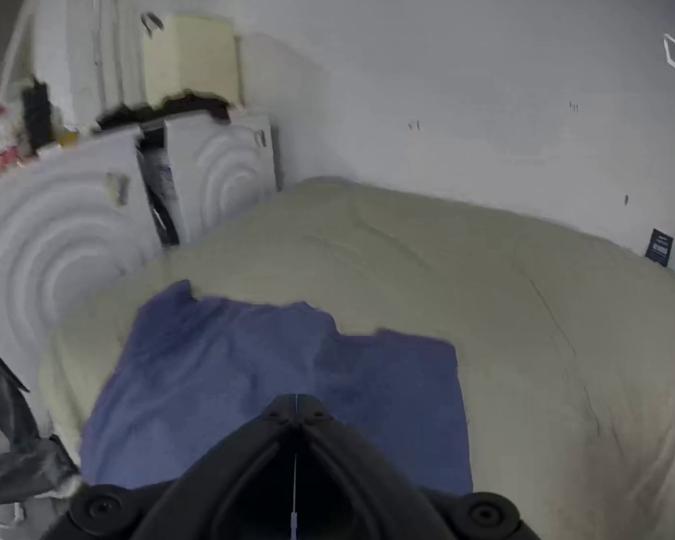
Prompt: Report the point-to-point distance between the surface at [252, 479] and the surface at [185, 294]. (in m) Round it. Digits only.
Response: 0.33

Prompt: How far off is the surface at [197, 393] from the surface at [397, 404] in m? Round it. Digits only.
Response: 0.19

Prompt: Is the surface at [397, 404] farther from the camera than the surface at [368, 499]? (yes/no)
Response: Yes.

Prompt: Depth to the surface at [330, 457], please. (in m) Round it. Digits only.
Response: 0.07

